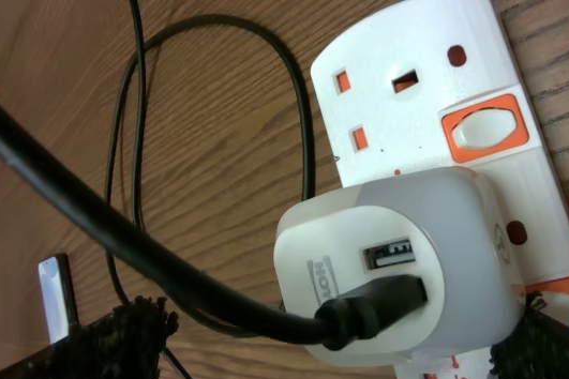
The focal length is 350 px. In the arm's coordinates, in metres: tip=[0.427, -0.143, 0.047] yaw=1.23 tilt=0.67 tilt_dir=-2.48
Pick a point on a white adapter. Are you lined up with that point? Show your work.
White adapter: at (446, 224)
Going straight down, the gripper lands at: (413, 266)
Offset right in the picture: about 0.029 m
Offset up in the picture: about 0.029 m
Picture right, in the arm's axes = (cos(yaw), sin(yaw)) = (cos(1.23), sin(1.23)) = (0.334, 0.942)
Picture up, in the arm's axes = (-sin(yaw), cos(yaw)) = (-0.942, 0.334)
Move = offset right * picture right + offset up * picture up = 0.029 * (0.334, 0.942) + 0.029 * (-0.942, 0.334) = (-0.018, 0.037) m
New position = tip + move = (0.427, -0.143) + (-0.018, 0.037) = (0.409, -0.106) m
Length of the move = sqrt((-0.018)^2 + 0.037^2) = 0.041 m
Lined up (within 0.02 m)? 0.041 >= 0.02, so no
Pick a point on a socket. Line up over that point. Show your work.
Socket: at (425, 64)
Going straight down, the gripper lands at: (413, 266)
Offset right in the picture: about 0.012 m
Offset up in the picture: about 0.073 m
Picture right, in the arm's axes = (cos(yaw), sin(yaw)) = (cos(1.23), sin(1.23)) = (0.334, 0.942)
Picture up, in the arm's axes = (-sin(yaw), cos(yaw)) = (-0.942, 0.334)
Move = offset right * picture right + offset up * picture up = 0.012 * (0.334, 0.942) + 0.073 * (-0.942, 0.334) = (-0.065, 0.036) m
New position = tip + move = (0.427, -0.143) + (-0.065, 0.036) = (0.362, -0.107) m
Length of the move = sqrt((-0.065)^2 + 0.036^2) = 0.074 m
Lined up before moving (within 0.02 m)? 0.074 >= 0.02, so no
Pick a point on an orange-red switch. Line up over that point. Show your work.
Orange-red switch: at (488, 127)
Going straight down, the gripper lands at: (413, 266)
Offset right in the picture: about 0.030 m
Offset up in the picture: about 0.053 m
Picture right, in the arm's axes = (cos(yaw), sin(yaw)) = (cos(1.23), sin(1.23)) = (0.334, 0.942)
Picture up, in the arm's axes = (-sin(yaw), cos(yaw)) = (-0.942, 0.334)
Move = offset right * picture right + offset up * picture up = 0.030 * (0.334, 0.942) + 0.053 * (-0.942, 0.334) = (-0.040, 0.046) m
New position = tip + move = (0.427, -0.143) + (-0.040, 0.046) = (0.387, -0.097) m
Length of the move = sqrt((-0.040)^2 + 0.046^2) = 0.061 m
Lined up before moving (within 0.02 m)? 0.061 >= 0.02, so no
